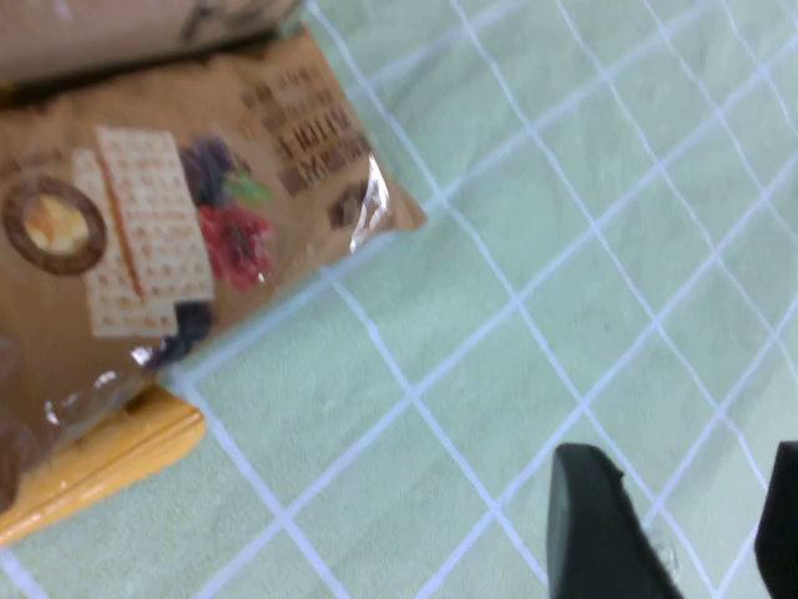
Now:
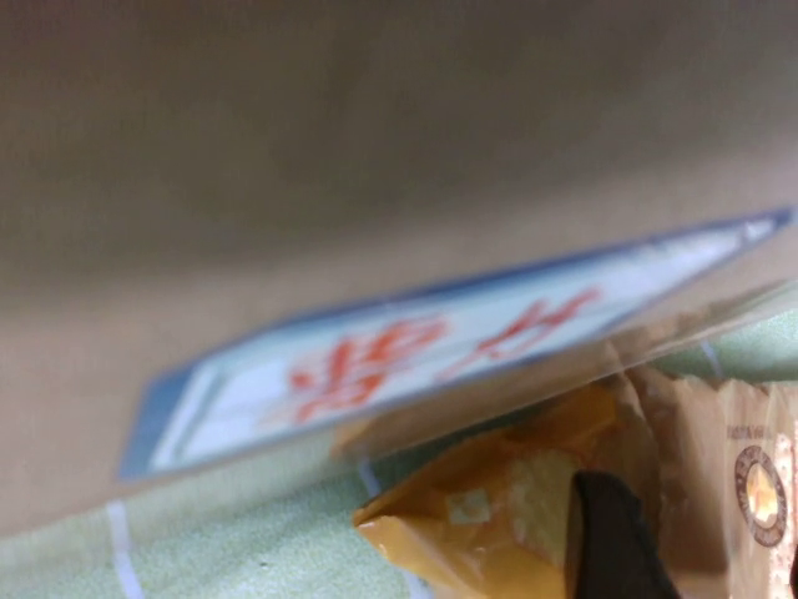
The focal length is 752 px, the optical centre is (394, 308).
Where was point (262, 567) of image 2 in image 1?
out of view
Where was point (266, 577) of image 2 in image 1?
out of view
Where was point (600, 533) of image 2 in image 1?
on the gripper
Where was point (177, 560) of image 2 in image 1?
out of view
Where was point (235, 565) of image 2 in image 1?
out of view
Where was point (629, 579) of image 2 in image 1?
on the gripper
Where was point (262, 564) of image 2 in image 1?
out of view
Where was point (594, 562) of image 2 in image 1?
on the gripper
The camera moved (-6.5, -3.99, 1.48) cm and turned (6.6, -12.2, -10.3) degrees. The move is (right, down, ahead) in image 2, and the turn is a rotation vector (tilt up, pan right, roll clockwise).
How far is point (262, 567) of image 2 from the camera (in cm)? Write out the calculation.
In image 1: out of view, so can't triangulate
Estimated depth ≈ 14.8 cm
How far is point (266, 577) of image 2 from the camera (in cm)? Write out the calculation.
In image 1: out of view, so can't triangulate
Estimated depth ≈ 14.8 cm
